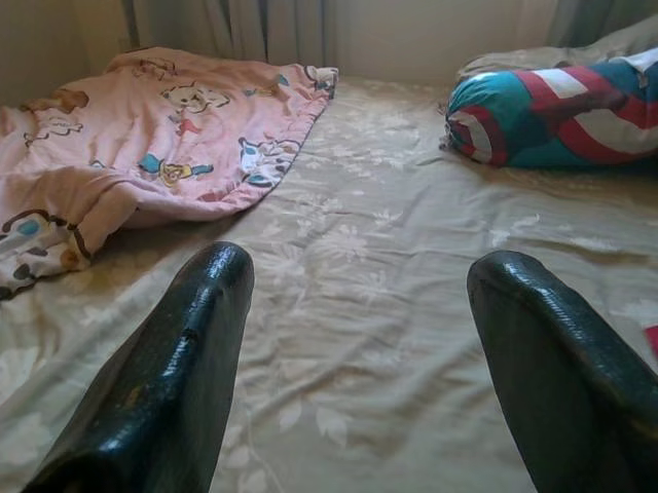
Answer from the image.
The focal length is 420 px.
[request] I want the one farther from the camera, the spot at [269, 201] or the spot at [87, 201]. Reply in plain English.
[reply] The spot at [269, 201] is more distant.
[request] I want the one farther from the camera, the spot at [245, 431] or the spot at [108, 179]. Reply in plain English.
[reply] The spot at [108, 179] is more distant.
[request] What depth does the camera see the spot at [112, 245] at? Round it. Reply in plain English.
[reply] That's 56 centimeters.
